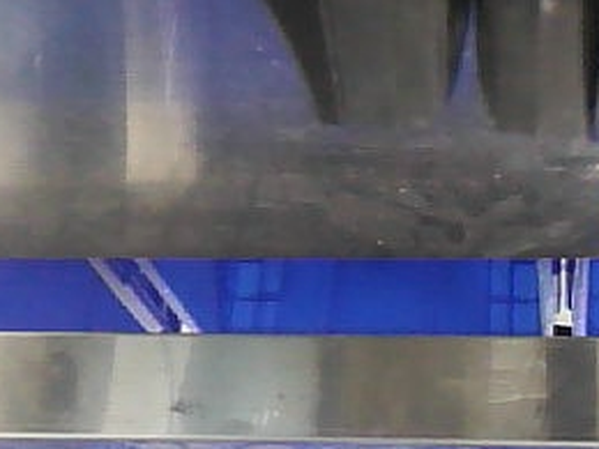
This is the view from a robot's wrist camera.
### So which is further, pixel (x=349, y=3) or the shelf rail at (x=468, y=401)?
Comparing pixel (x=349, y=3) with the shelf rail at (x=468, y=401), the object at greater depth is the shelf rail at (x=468, y=401).

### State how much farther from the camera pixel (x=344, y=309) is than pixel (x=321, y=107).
Relative to the camera, pixel (x=344, y=309) is deeper than pixel (x=321, y=107) by 104.3 cm.

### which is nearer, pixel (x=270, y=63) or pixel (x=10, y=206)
Of pixel (x=270, y=63) and pixel (x=10, y=206), the lower depth value goes to pixel (x=270, y=63).

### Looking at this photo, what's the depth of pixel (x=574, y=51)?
The photo places pixel (x=574, y=51) at a depth of 10.1 cm.

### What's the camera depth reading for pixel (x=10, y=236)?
The depth at pixel (x=10, y=236) is 60.9 cm.

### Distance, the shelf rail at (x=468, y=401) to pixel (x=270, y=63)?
In the real scene, the shelf rail at (x=468, y=401) and pixel (x=270, y=63) are separated by 19.8 cm, point to point.

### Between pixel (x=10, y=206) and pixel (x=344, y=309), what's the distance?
The 3D distance between pixel (x=10, y=206) and pixel (x=344, y=309) comes to 60.7 cm.

